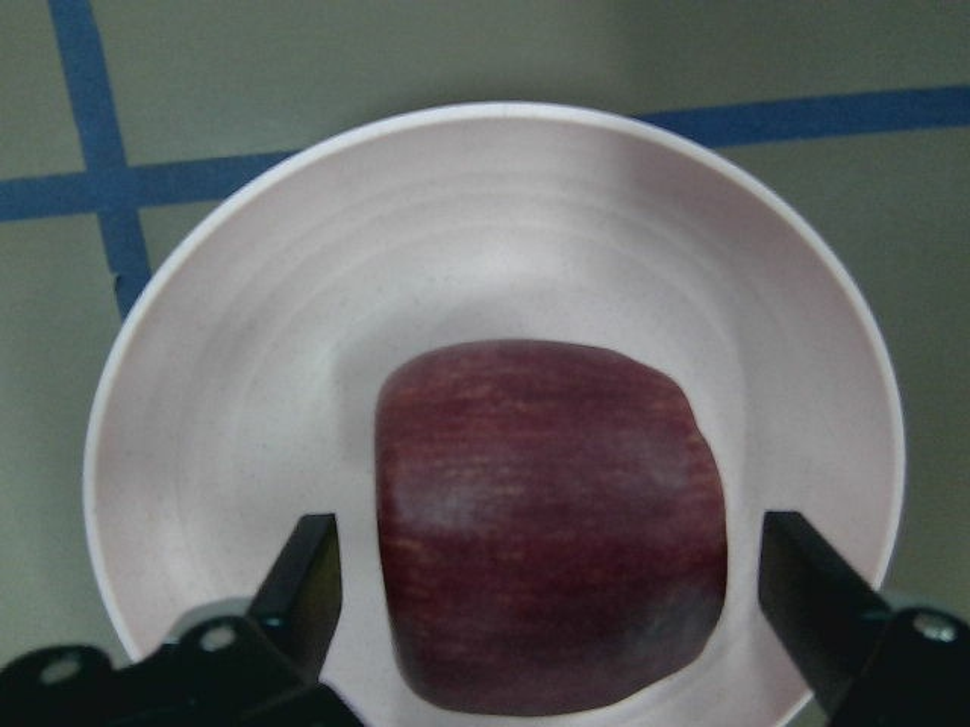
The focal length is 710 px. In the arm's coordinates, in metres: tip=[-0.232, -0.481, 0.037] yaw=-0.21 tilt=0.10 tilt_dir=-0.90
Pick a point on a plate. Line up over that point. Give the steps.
Plate: at (432, 227)
Where the gripper would land: (548, 532)
Gap right in the picture ≈ -0.024 m
Gap up in the picture ≈ 0.065 m
Picture right, in the arm's axes = (cos(yaw), sin(yaw)) = (cos(-0.21), sin(-0.21)) = (0.978, -0.208)
Picture up, in the arm's axes = (-sin(yaw), cos(yaw)) = (0.208, 0.978)
Move = gap right · picture right + gap up · picture up = -0.024 · (0.978, -0.208) + 0.065 · (0.208, 0.978) = (-0.010, 0.069) m
Target = tip + move = (-0.232, -0.481) + (-0.010, 0.069) = (-0.242, -0.412) m
Distance to move = √((-0.010)² + 0.069²) = 0.070 m
Lined up already (within 0.02 m)? 0.070 ≥ 0.02, so no
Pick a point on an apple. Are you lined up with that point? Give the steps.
Apple: at (553, 538)
Where the gripper would land: (548, 532)
Gap right in the picture ≈ -0.004 m
Gap up in the picture ≈ 0.021 m
Picture right, in the arm's axes = (cos(yaw), sin(yaw)) = (cos(-0.21), sin(-0.21)) = (0.978, -0.208)
Picture up, in the arm's axes = (-sin(yaw), cos(yaw)) = (0.208, 0.978)
Move = gap right · picture right + gap up · picture up = -0.004 · (0.978, -0.208) + 0.021 · (0.208, 0.978) = (0.000, 0.021) m
Target = tip + move = (-0.232, -0.481) + (0.000, 0.021) = (-0.232, -0.460) m
Distance to move = √(0.000² + 0.021²) = 0.021 m
Lined up (within 0.02 m)? 0.021 ≥ 0.02, so no
